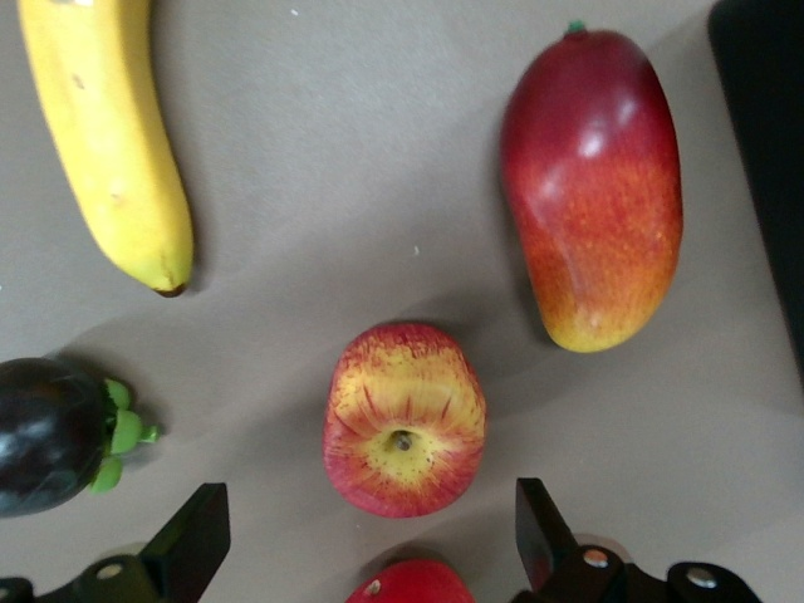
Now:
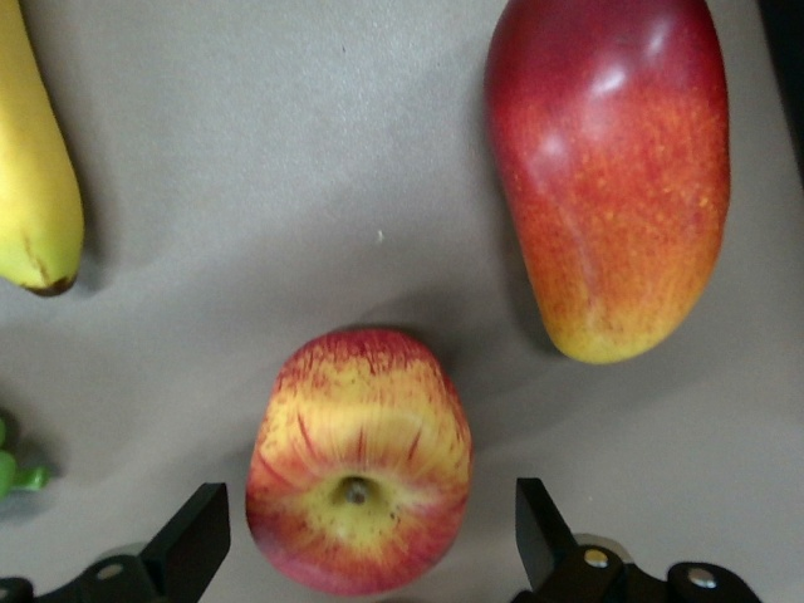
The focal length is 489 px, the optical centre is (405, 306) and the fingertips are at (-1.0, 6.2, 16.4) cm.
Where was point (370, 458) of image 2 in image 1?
[415, 417]
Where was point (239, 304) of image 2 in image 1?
[306, 302]
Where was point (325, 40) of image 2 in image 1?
[377, 101]
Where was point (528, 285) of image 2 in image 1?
[531, 292]
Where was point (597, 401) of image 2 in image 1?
[585, 382]
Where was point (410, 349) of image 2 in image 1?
[440, 340]
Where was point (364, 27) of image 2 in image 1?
[407, 90]
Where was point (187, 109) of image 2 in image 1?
[270, 154]
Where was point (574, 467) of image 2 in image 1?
[565, 435]
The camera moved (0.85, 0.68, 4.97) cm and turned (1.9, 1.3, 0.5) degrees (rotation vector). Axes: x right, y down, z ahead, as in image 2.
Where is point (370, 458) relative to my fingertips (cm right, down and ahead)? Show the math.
Match in image 1: (415, 417)
Lens distortion: small
With the camera's turn undone = (415, 417) rotated by (-1.9, -1.3, -0.5) degrees = (405, 434)
Disparity in x = 405 - 370 = 35 px
Pixels from centre = 405 - 405 = 0 px
Depth = (focal length * move right - pixels from centre * move ahead) / disparity = (489 * 0.85 - 0 * 4.97) / 35 = (415.65 - 0) / 35 = 415.65 / 35 = 11.9 cm
Right of the camera = (x - centre x) * depth / focal length = (370 - 405) * 11.9 / 489 = -0.9 cm
Down from the camera = (y - centre y) * depth / focal length = (458 - 306) * 11.9 / 489 = 3.7 cm
Offset = (right, down, depth) - fingertips = (-0.9, 3.7, 11.9) - (-1.0, 6.2, 16.4) = (0.1, -2.5, -4.5) cm
Is that point where the fingertips would close? no
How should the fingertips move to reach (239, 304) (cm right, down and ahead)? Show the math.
Match in image 1: (306, 302)
Lens distortion: small
With the camera's turn undone = (306, 302) rotated by (-1.9, -1.3, -0.5) degrees = (294, 319)
Disparity in x = 294 - 239 = 55 px
Pixels from centre = 294 - 405 = -111 px
Depth = (focal length * move right - pixels from centre * move ahead) / disparity = (489 * 0.85 - (-111) * 4.97) / 55 = (415.65 - (-551.67)) / 55 = 967.32 / 55 = 17.6 cm
Right of the camera = (x - centre x) * depth / focal length = (239 - 405) * 17.6 / 489 = -6.0 cm
Down from the camera = (y - centre y) * depth / focal length = (304 - 306) * 17.6 / 489 = -0.1 cm
Offset = (right, down, depth) - fingertips = (-6.0, -0.1, 17.6) - (-1.0, 6.2, 16.4) = (-5.0, -6.3, 1.2) cm
Is that point where the fingertips would close? no
